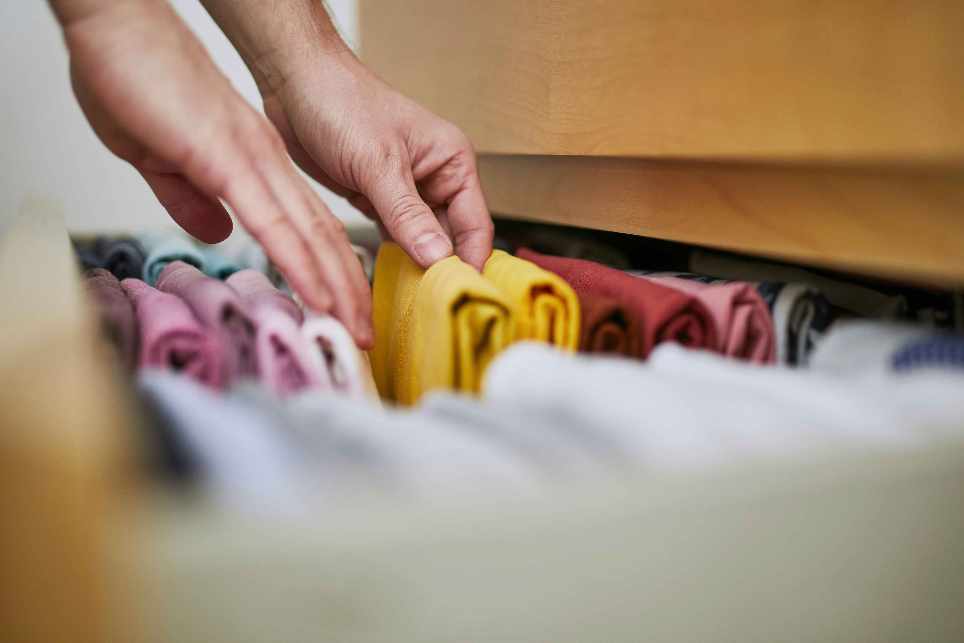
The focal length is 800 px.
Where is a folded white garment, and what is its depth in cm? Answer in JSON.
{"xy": [230, 443], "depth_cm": 29.5}
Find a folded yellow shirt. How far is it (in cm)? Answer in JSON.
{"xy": [434, 326], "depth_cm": 42.2}
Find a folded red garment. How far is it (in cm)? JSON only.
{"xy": [637, 300], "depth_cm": 44.9}
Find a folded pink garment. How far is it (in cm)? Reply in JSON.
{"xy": [733, 316], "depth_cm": 43.8}
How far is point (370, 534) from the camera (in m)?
0.268
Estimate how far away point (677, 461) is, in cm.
29.5
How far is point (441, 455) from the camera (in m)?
0.295
